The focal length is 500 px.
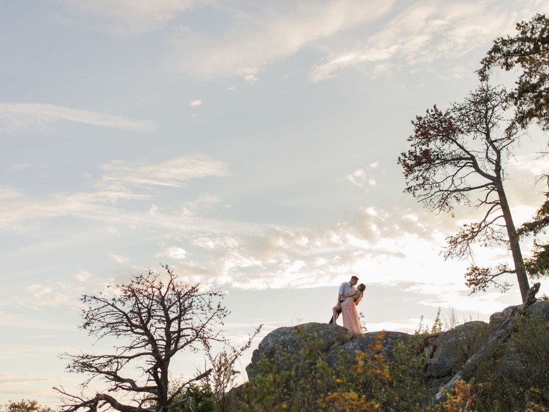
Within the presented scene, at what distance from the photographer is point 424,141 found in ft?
71.1

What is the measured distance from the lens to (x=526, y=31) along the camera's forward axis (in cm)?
1716

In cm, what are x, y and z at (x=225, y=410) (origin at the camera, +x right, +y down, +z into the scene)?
(-120, 502, 1228)

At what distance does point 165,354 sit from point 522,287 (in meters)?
13.5

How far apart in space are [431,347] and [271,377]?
432 inches

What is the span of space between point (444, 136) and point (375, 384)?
55.1 ft

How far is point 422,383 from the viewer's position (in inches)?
460

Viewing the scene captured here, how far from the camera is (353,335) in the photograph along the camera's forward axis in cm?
1513

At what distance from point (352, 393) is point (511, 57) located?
16.0m

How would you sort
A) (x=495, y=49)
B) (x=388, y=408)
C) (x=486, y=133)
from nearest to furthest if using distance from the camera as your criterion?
(x=388, y=408) < (x=495, y=49) < (x=486, y=133)

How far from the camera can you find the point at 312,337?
17.9 ft

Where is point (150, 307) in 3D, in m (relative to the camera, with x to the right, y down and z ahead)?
(-3.66, 3.01, 14.76)

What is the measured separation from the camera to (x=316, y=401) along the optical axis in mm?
6929

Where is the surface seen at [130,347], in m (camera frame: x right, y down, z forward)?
(-4.22, 4.13, 14.54)

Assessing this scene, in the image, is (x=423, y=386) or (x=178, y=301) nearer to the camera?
(x=423, y=386)

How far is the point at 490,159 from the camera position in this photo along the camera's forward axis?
21.5 m

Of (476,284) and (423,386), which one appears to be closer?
(423,386)

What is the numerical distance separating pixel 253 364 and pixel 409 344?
19.9ft

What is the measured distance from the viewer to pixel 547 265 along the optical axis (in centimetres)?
1529

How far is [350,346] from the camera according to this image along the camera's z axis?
14.3 m

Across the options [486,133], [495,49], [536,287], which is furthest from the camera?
[486,133]

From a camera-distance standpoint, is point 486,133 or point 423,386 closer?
point 423,386

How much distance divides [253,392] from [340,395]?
1.24 m
